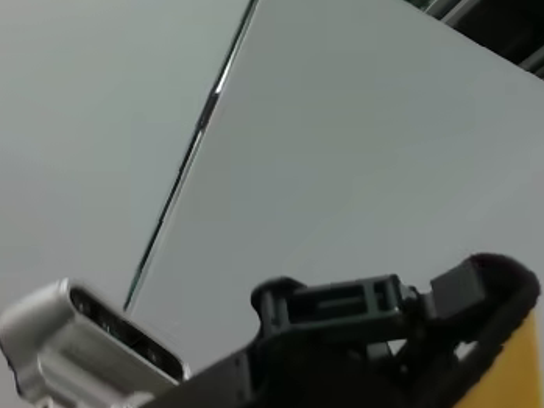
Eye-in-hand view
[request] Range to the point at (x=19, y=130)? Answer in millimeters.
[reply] About 793 mm.
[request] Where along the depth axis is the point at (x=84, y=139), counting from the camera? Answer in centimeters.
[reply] Looks like 80.8 cm.
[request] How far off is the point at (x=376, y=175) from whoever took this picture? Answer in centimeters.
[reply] The depth is 89.4 cm.
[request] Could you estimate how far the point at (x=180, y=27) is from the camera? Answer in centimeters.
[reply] Roughly 86.7 cm.
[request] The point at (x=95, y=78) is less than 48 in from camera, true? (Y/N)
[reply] Y
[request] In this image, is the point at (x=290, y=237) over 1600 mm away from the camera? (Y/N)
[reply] N
